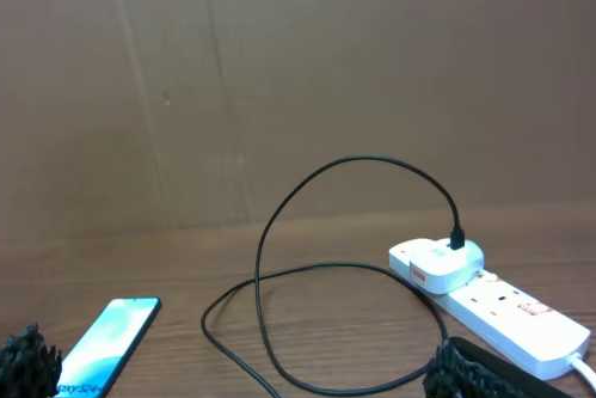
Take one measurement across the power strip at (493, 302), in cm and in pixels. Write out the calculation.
Actual size ≈ 20.1 cm
Edges: (410, 241), (572, 361)
Size in the image = √((572 − 410)² + (361 − 241)²) = 202 px
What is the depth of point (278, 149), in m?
0.624
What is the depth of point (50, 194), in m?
0.746
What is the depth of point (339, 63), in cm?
55.5
